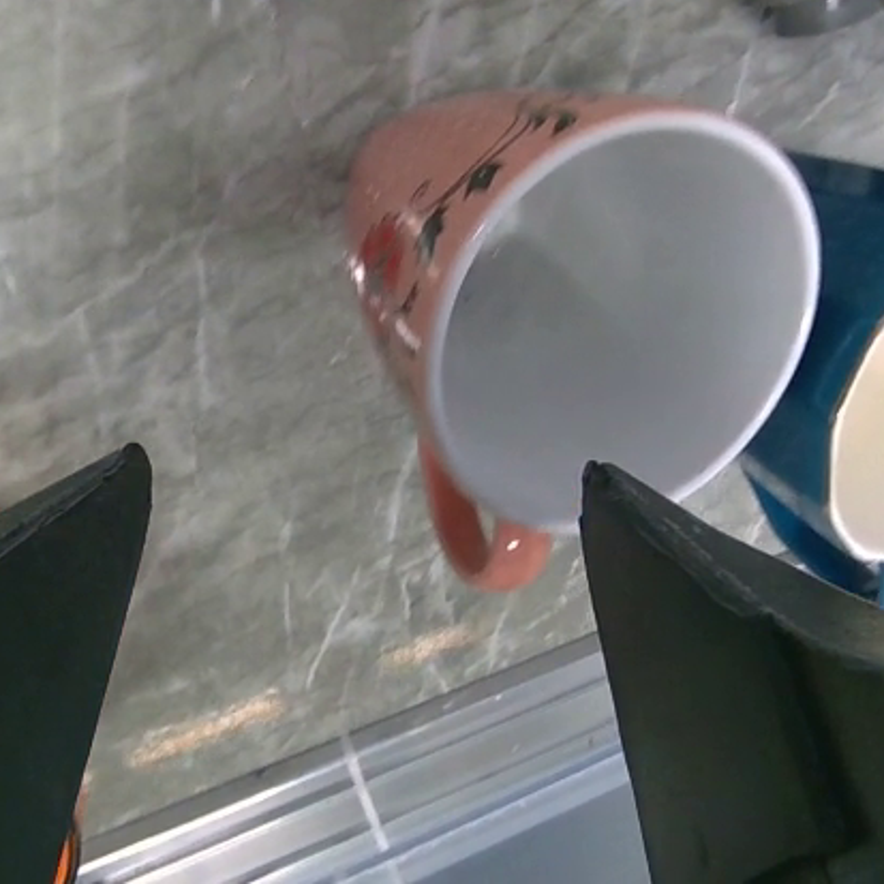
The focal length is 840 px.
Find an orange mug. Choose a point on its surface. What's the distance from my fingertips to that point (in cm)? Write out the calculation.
Where the fingertips would meet: at (364, 475), depth ≈ 14.9 cm
Orange mug: at (583, 272), depth ≈ 22.1 cm
Forward = object depth - fingertip depth = 22.1 - 14.9 = 7.2 cm
Right of the fingertips ≈ 5.5 cm
Down from the fingertips ≈ -4.5 cm
Total distance = √(forward² + right² + down²) = √(7.2² + 5.5² + (-4.5)²) = 10.1 cm
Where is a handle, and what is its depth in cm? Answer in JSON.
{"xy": [508, 561], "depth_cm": 19.1}
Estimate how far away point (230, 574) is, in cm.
26.8
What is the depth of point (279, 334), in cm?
23.9
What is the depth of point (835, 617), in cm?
8.1
